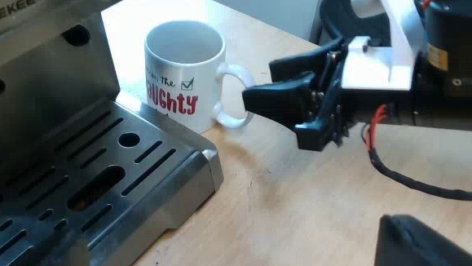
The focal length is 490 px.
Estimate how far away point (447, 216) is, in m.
0.472
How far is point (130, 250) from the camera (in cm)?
38.2
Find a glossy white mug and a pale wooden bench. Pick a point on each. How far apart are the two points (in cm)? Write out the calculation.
Glossy white mug: at (184, 72), depth ≈ 45.9 cm
Pale wooden bench: at (292, 226), depth ≈ 45.1 cm
Gap across the image ≈ 17.3 cm
Depth gap = 45.9 - 45.1 = 0.8 cm
Straight-line distance = √(gap across the image² + depth gap²) = √(17.3² + 0.8²) = 17.3 cm
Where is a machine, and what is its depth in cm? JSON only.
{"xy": [24, 79], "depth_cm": 37.9}
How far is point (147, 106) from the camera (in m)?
0.473
